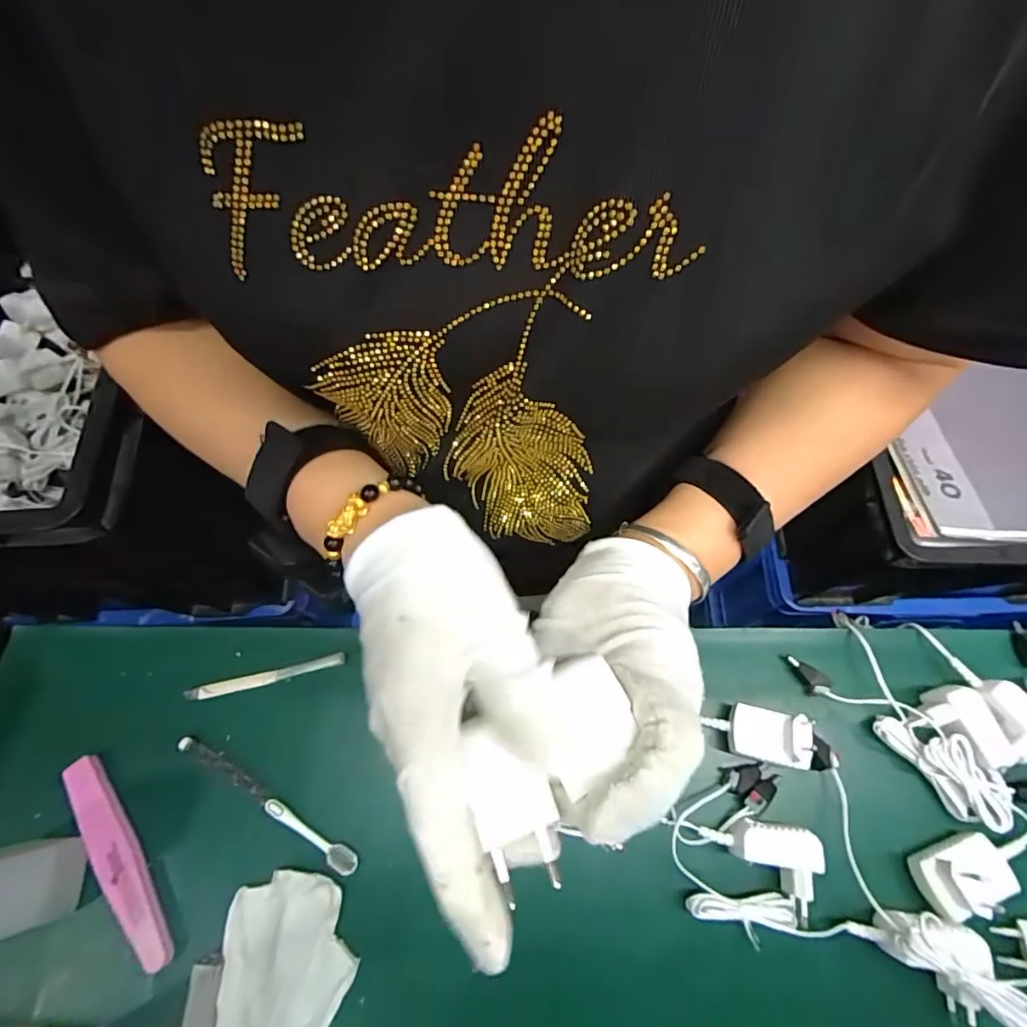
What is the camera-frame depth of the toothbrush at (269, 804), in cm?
42.9
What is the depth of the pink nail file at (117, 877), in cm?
41.1
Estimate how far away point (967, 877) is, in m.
0.360
